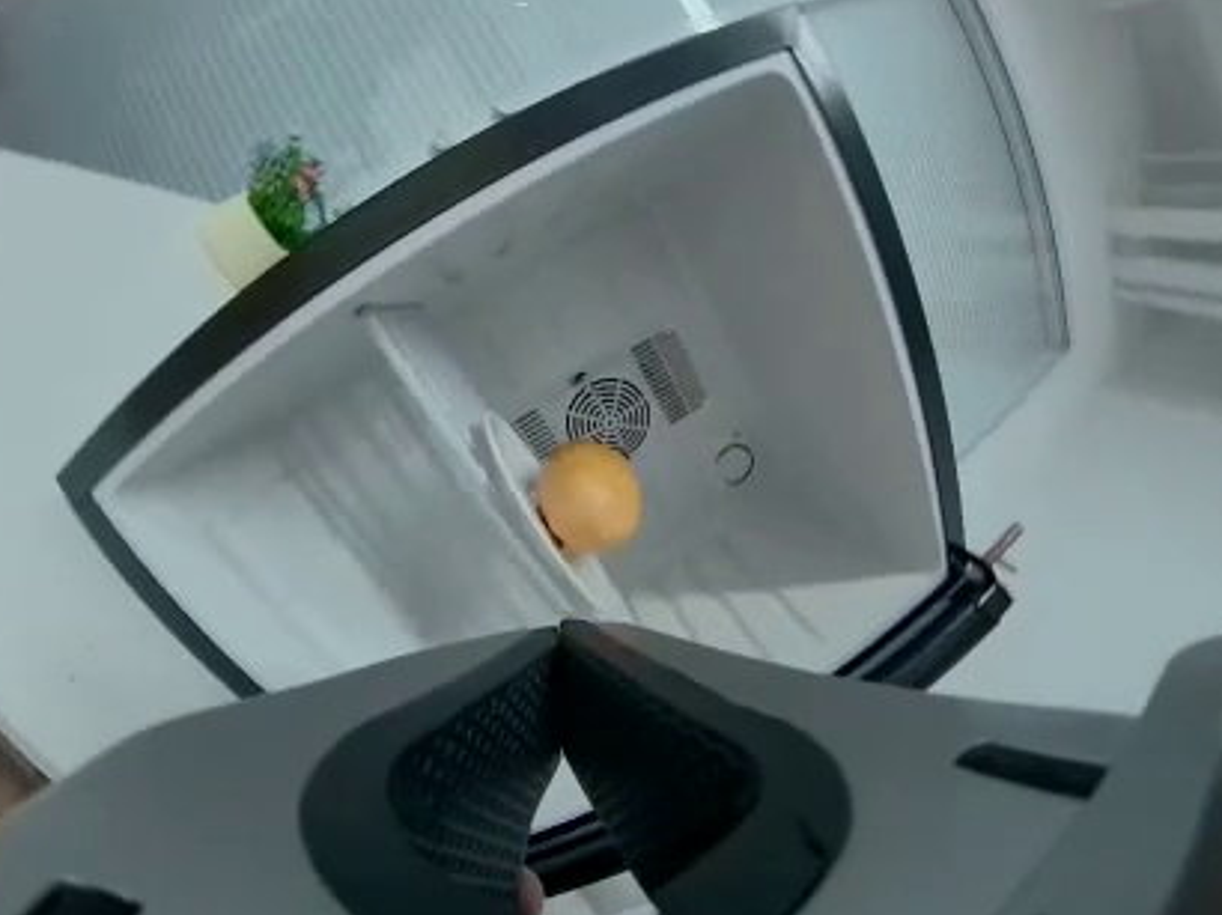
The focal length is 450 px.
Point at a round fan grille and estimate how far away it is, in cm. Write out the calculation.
Position in the image: (612, 415)
Edge pixels: (570, 401), (647, 424)
Size in pixels = sqrt((647 - 570)^2 + (424 - 401)^2) = 80 px
Physical size ≈ 7.6 cm
Depth = focal length * physical size / size in pixels = 450 * 7.6 / 80 = 42.8 cm
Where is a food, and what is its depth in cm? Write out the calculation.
Position in the image: (585, 484)
Edge pixels: (588, 442), (588, 552)
Size in pixels = 552 - 442 = 110 px
Physical size ≈ 6.6 cm
Depth = focal length * physical size / size in pixels = 450 * 6.6 / 110 = 27.0 cm
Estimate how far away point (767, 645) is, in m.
0.308
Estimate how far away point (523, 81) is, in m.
0.593
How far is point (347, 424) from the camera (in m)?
0.369
